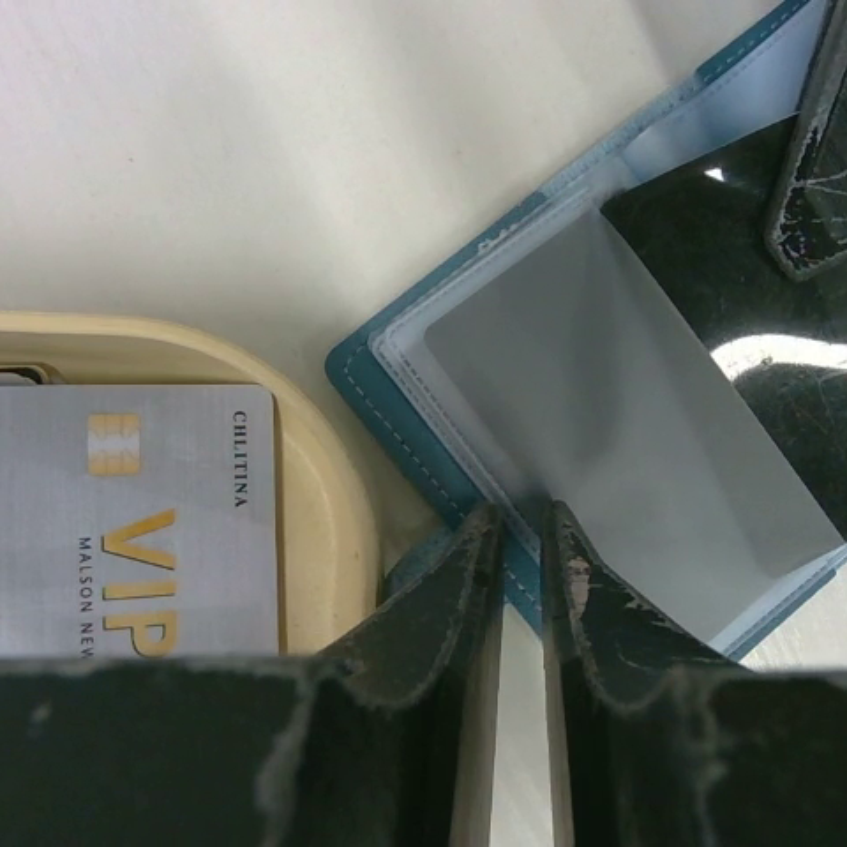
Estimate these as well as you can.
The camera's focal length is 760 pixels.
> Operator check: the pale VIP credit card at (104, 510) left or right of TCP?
Looks like left.
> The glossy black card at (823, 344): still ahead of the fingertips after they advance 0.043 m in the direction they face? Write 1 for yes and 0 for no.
0
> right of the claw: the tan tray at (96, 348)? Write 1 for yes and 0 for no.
0
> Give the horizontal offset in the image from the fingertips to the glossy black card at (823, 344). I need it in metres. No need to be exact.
About 0.06 m to the right, I think.
